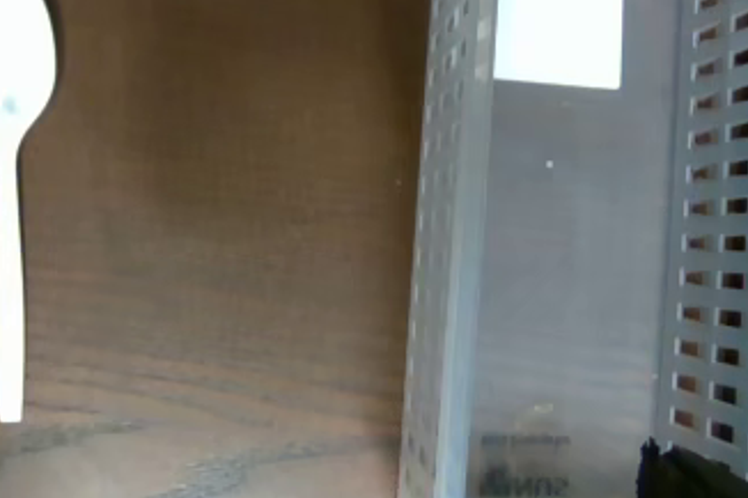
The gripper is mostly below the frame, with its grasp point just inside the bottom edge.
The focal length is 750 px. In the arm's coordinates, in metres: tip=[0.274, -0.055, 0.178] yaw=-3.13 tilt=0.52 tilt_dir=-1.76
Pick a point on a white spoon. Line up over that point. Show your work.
White spoon: at (5, 56)
Spot straight below the gripper: (222, 337)
Offset right in the picture ≈ -0.082 m
Offset up in the picture ≈ 0.105 m
Picture right, in the arm's axes = (cos(yaw), sin(yaw)) = (cos(-3.13), sin(-3.13)) = (-1.000, -0.012)
Picture up, in the arm's axes = (-sin(yaw), cos(yaw)) = (0.012, -1.000)
Move = offset right · picture right + offset up · picture up = -0.082 · (-1.000, -0.012) + 0.105 · (0.012, -1.000) = (0.083, -0.104) m
Goal = tip + move = (0.274, -0.055) + (0.083, -0.104) = (0.357, -0.159) m
Length of the move = √(0.083² + (-0.104)²) = 0.133 m
Lined up already (within 0.02 m)? 0.133 ≥ 0.02, so no
